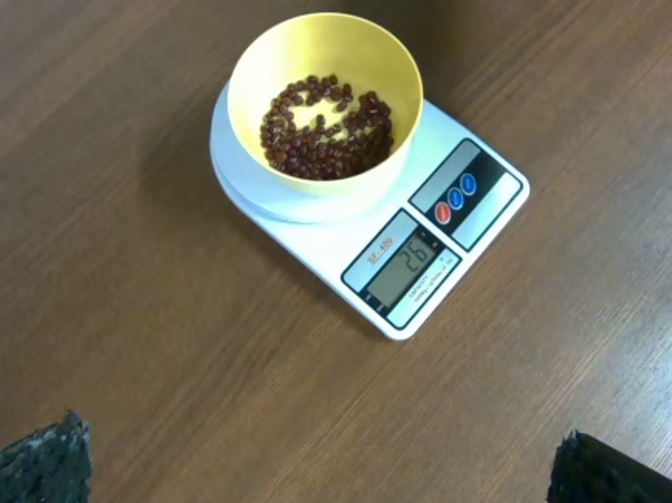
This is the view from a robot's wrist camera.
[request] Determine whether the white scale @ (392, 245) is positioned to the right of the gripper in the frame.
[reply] yes
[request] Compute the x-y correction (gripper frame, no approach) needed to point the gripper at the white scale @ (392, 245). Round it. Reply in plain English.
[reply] In the tool frame, pointing the fingers straight at the white scale @ (392, 245) calls for a shift of 4 cm right and 6 cm down.
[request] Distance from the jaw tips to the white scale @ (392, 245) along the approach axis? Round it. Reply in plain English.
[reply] The along-axis distance from the fingertips to the white scale @ (392, 245) works out to 25 cm.
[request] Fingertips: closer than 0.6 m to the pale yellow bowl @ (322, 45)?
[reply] yes
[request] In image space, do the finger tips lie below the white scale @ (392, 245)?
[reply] Yes.
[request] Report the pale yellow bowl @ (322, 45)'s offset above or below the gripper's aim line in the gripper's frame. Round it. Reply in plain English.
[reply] For the arm to point straight at the pale yellow bowl @ (322, 45), its up/down shift in the gripper's own frame is 7 cm up.
